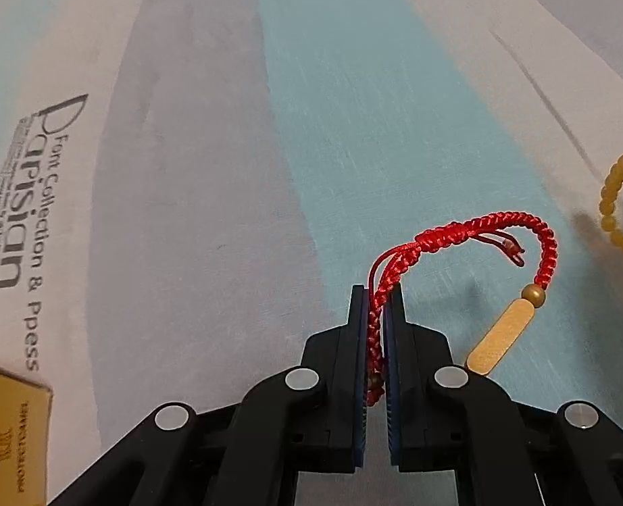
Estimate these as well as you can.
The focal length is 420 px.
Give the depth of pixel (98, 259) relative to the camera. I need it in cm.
24.7 centimetres
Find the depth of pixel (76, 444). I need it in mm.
191 millimetres
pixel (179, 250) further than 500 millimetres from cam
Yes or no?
no
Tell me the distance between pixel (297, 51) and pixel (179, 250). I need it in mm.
194 millimetres
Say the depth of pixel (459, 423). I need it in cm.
7.2 centimetres
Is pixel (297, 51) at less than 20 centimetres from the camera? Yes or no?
no
